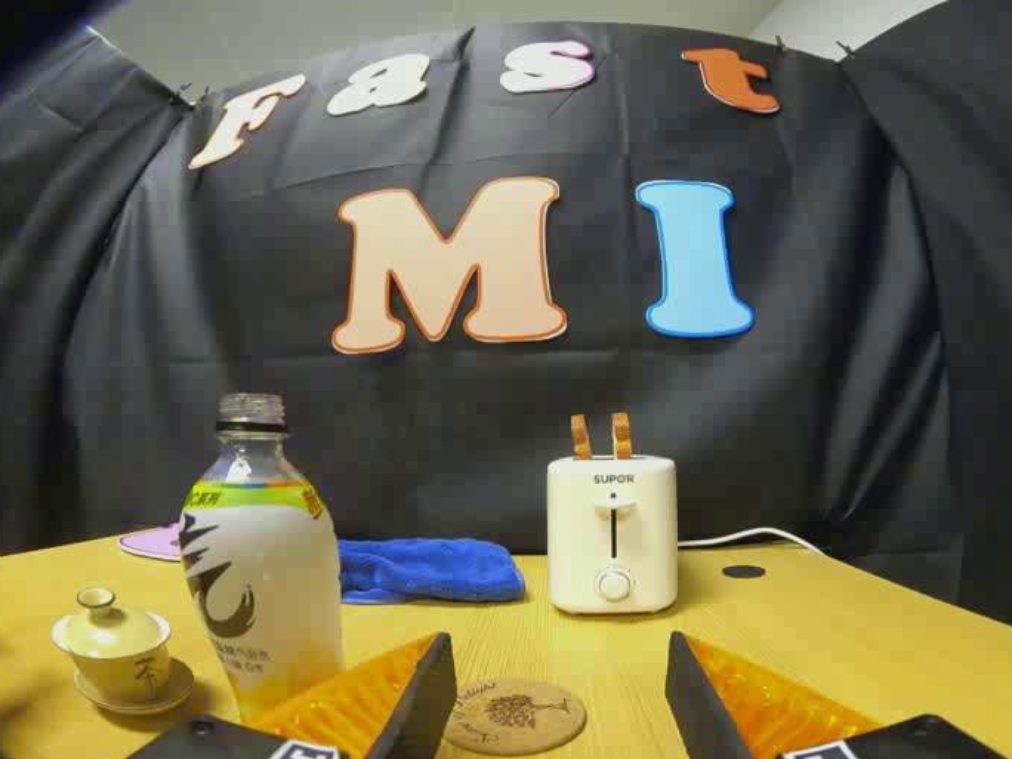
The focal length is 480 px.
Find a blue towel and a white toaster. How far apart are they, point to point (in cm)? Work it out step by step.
Blue towel: pixel (429, 568), depth ~ 52.5 cm
White toaster: pixel (607, 494), depth ~ 48.0 cm
Gap in the image plane ~ 23.1 cm
Depth gap = 52.5 - 48.0 = 4.5 cm
Straight-line distance = sqrt(gap in the image plane**2 + depth gap**2) = sqrt(23.1**2 + 4.5**2) = 23.5 cm
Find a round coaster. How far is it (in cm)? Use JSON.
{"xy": [515, 712], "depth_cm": 25.9}
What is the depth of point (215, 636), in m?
0.118
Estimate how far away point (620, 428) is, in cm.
60.0
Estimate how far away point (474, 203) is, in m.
0.730
